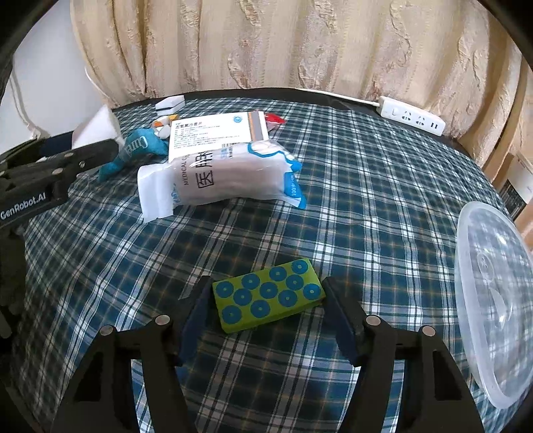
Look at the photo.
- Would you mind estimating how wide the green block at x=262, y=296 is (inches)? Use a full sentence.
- The estimated width of the green block at x=262, y=296 is 1.2 in.
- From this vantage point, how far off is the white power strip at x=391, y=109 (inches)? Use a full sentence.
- From where the picture was taken, the white power strip at x=391, y=109 is about 12.9 in away.
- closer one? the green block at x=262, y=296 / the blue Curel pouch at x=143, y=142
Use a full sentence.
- Of the blue Curel pouch at x=143, y=142 and the green block at x=262, y=296, the one nearer the lens is the green block.
